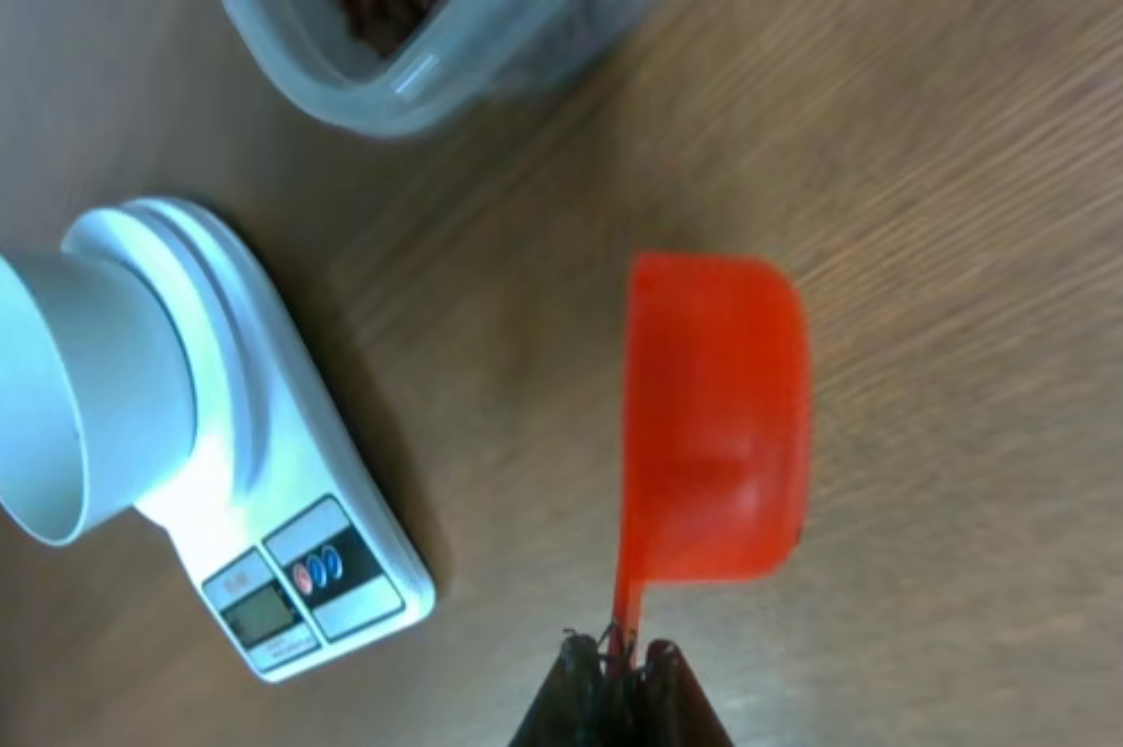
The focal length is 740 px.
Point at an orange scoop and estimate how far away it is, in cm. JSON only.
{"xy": [718, 383], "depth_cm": 10.4}
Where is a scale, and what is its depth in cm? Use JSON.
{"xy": [270, 510], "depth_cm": 31.5}
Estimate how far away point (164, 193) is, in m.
0.344
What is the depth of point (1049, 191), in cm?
16.1
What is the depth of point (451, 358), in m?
0.269
